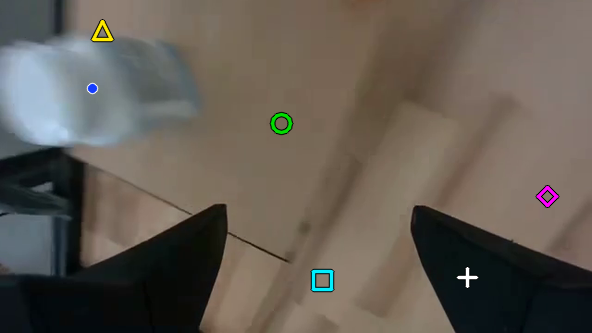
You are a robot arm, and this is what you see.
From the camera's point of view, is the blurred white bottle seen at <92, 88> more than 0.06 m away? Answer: Yes.
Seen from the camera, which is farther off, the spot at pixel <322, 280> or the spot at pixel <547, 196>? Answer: The spot at pixel <322, 280>.
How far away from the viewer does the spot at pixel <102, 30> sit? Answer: 0.192 m.
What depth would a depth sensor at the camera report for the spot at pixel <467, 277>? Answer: 0.078 m.
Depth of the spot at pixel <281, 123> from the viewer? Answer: 0.182 m.
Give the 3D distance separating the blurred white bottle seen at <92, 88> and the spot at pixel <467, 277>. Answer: 0.168 m.
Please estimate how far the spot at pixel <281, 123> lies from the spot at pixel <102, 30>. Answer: 0.133 m.
